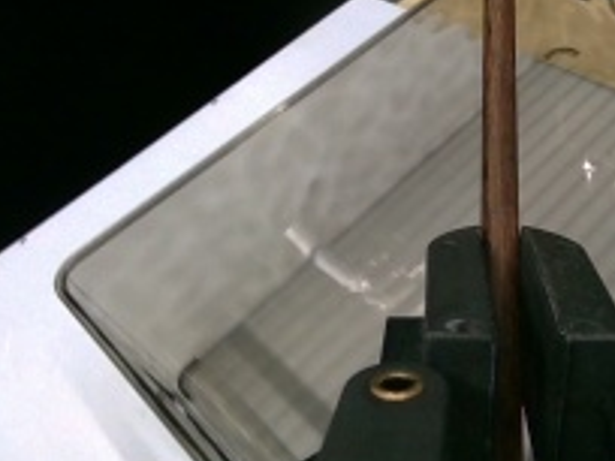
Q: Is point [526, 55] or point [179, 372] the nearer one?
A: point [179, 372]
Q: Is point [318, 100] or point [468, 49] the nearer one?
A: point [318, 100]
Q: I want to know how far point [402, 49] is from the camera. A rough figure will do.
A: 273 mm
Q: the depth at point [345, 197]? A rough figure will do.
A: 290 mm
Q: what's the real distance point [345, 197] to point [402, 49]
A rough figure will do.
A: 68 mm
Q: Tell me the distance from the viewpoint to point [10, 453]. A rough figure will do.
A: 287 mm
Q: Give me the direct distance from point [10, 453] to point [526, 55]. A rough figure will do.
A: 294 mm
